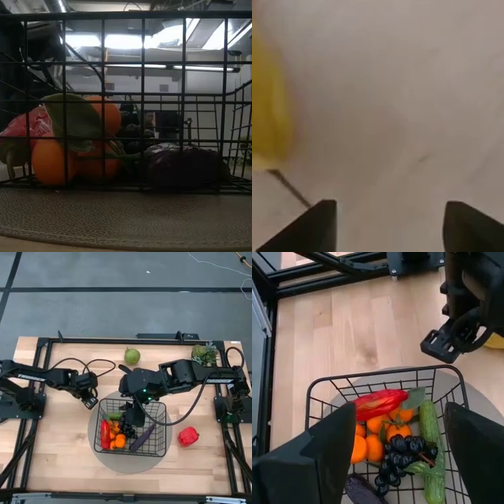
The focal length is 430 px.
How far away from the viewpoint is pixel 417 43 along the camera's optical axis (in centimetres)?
13.4

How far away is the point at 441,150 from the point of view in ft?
0.447

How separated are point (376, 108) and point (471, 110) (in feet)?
0.099

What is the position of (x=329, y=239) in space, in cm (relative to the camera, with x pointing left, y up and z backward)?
(1.1, -2.5, -9.2)

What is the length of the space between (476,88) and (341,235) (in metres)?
0.062

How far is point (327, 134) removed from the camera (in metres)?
0.130

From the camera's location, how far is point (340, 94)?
130 mm

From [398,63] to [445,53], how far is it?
1.5 cm

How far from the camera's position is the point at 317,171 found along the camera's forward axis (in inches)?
5.11

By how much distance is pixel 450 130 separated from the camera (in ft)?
0.448

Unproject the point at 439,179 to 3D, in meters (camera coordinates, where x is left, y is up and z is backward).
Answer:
(-0.019, -0.017, -0.136)

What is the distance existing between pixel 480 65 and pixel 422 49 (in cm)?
1.9

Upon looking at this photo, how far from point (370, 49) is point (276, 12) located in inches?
1.17

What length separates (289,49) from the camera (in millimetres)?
127

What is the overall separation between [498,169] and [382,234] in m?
0.042

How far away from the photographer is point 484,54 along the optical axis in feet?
0.451

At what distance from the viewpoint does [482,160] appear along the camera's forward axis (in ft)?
0.454

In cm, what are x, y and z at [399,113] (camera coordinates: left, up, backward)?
(-0.6, 0.4, -13.4)
